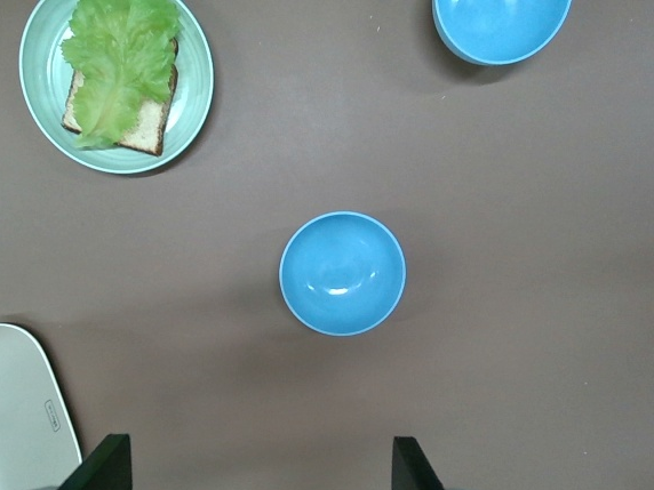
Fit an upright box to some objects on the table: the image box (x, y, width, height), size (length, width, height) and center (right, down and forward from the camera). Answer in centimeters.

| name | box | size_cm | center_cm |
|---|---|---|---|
| blue bowl | [279, 211, 127, 125] | [13.1, 13.0, 4.6] | [1.5, 3.0, 49.8] |

